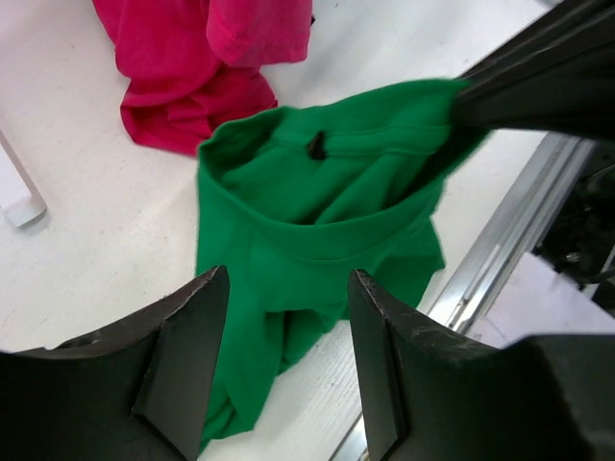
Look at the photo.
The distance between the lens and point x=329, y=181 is 0.18 m.
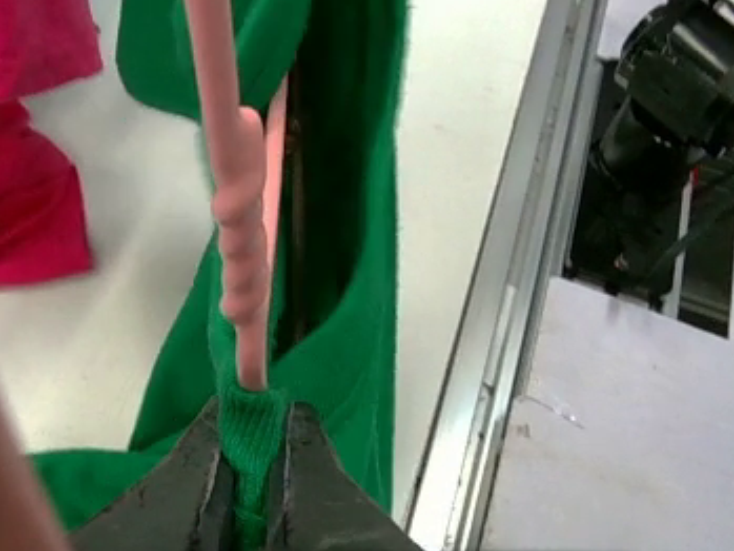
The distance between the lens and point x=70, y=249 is 0.49 m.
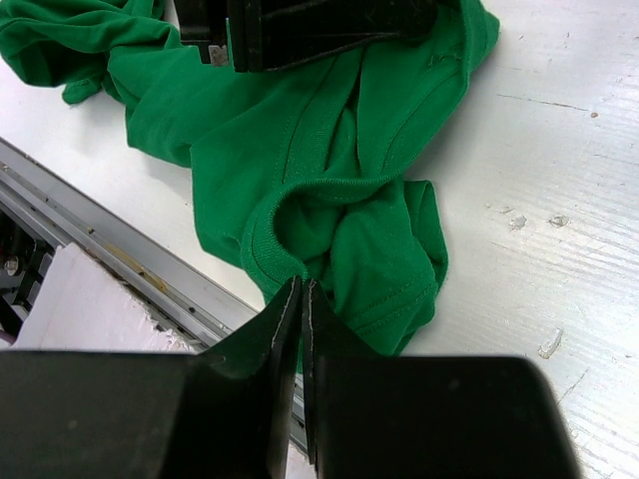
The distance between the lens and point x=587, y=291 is 0.16 m.
